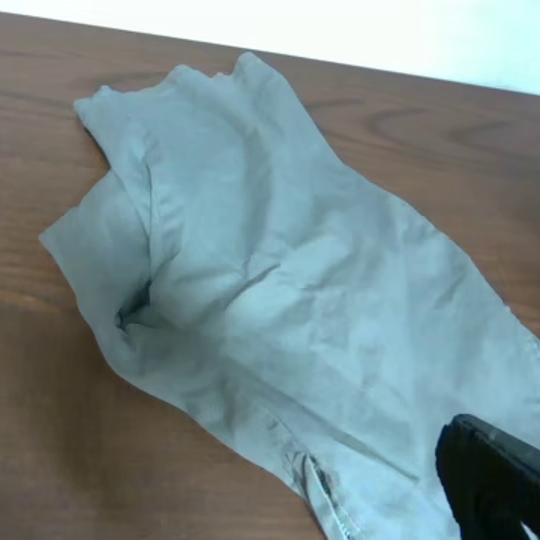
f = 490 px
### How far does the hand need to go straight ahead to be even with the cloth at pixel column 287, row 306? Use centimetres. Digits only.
25.2

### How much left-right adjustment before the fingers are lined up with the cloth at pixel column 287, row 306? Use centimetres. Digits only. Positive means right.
+5.7

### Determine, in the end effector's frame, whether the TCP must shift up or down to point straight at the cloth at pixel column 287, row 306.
down

